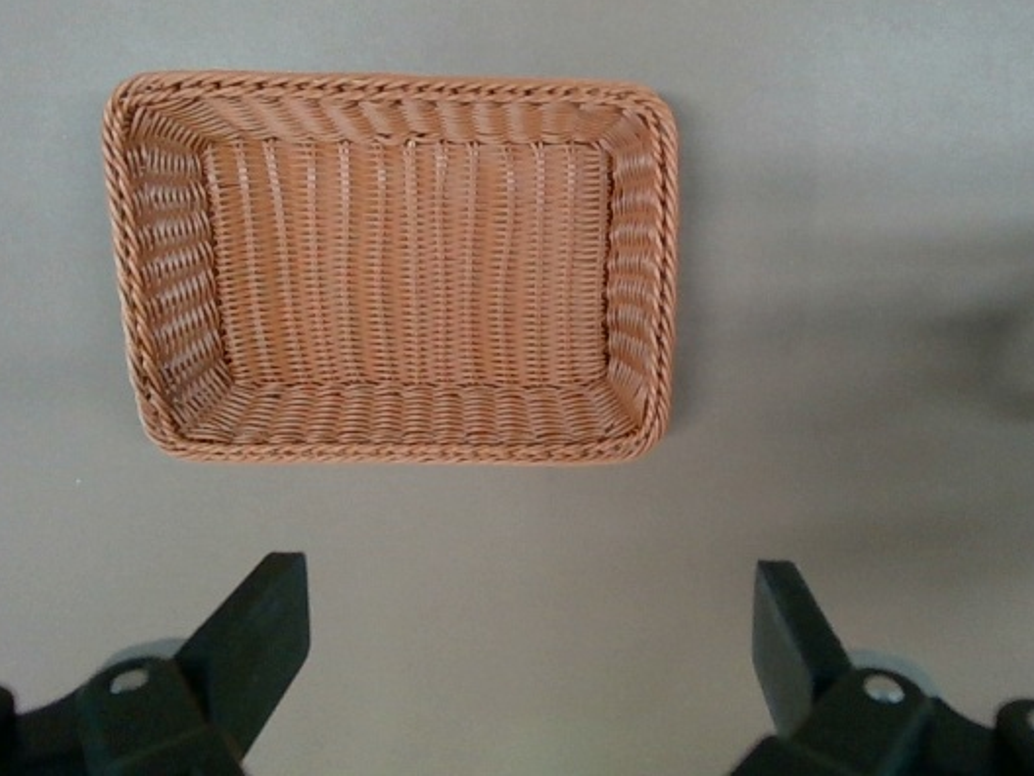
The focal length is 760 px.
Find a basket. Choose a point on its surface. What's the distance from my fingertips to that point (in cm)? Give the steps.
Where the fingertips would meet: at (532, 601), depth ≈ 16.4 cm
Basket: at (388, 87), depth ≈ 45.4 cm
Forward = object depth − fingertip depth = 45.4 − 16.4 = 29.0 cm
Right of the fingertips ≈ -10.4 cm
Down from the fingertips ≈ -19.8 cm
Distance = √(forward² + right² + down²) = √(29.0² + (-10.4)² + (-19.8)²) = 36.6 cm
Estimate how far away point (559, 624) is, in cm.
60.6
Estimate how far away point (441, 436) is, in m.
0.52
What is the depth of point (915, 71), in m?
0.53
